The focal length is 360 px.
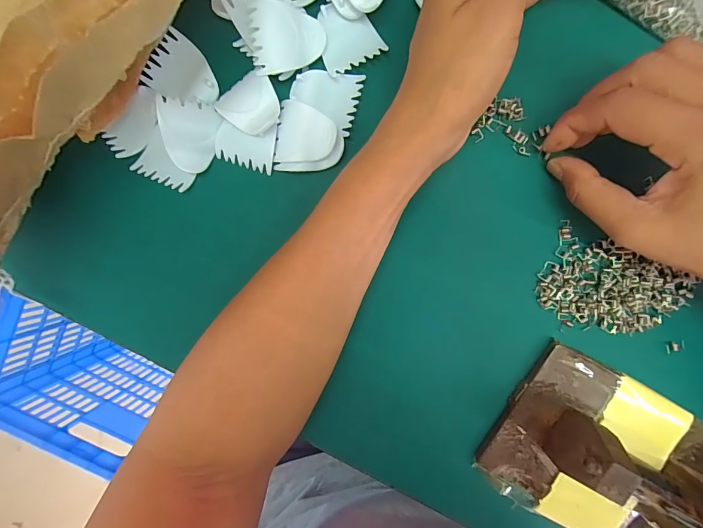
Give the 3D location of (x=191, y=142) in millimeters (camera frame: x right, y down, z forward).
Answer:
(-104, -79, 232)

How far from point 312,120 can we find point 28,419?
0.807 meters

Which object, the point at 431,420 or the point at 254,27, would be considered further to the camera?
the point at 431,420

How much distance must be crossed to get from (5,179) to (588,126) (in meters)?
0.305

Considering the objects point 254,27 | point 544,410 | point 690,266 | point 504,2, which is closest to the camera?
point 504,2

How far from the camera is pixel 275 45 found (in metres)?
0.221

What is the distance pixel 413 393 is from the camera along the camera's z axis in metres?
0.263

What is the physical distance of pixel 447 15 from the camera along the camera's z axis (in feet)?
0.543

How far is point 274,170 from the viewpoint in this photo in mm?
241

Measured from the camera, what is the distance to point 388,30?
232mm

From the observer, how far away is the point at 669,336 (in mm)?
234

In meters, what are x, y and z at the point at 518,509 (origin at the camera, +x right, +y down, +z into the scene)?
(0.114, 0.168, 0.244)

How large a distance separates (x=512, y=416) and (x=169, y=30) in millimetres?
337

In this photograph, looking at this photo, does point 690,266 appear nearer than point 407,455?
Yes

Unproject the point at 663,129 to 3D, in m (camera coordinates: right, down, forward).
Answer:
(0.144, -0.062, 0.164)

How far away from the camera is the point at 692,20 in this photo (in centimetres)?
20.9

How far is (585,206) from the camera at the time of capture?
0.670 feet

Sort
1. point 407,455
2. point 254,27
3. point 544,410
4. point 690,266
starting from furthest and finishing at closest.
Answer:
point 407,455
point 544,410
point 254,27
point 690,266

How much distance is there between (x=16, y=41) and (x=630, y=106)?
0.281 metres

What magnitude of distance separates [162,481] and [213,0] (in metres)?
0.286

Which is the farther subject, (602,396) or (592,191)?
(602,396)

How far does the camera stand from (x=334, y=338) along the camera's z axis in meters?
0.211
